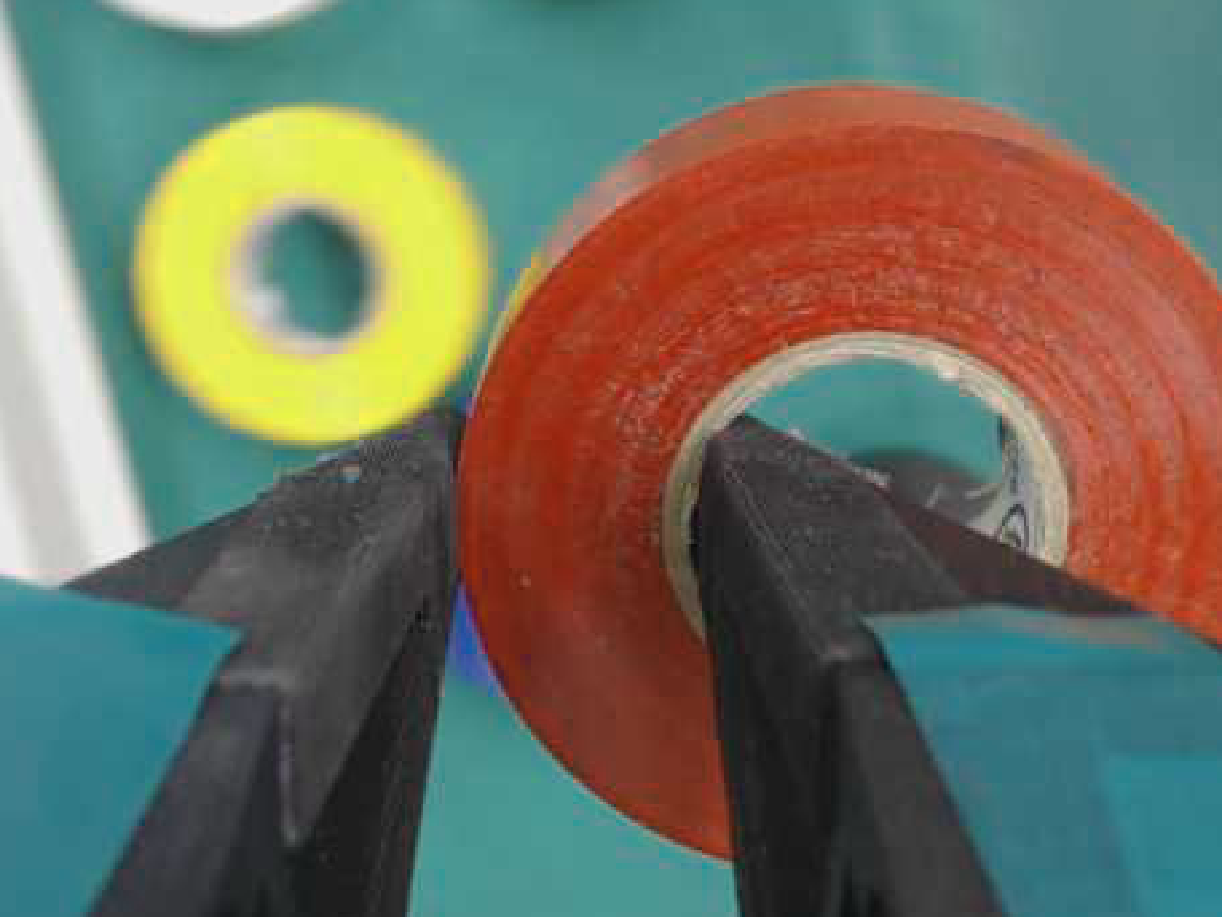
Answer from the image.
Query: The tape seen at (280, 382) width? Report lengths in centimeters. Round it.
Result: about 8 cm
Query: What's the camera's distance to the tape seen at (280, 382)? Report lengths in centimeters. Round it.
Result: about 39 cm
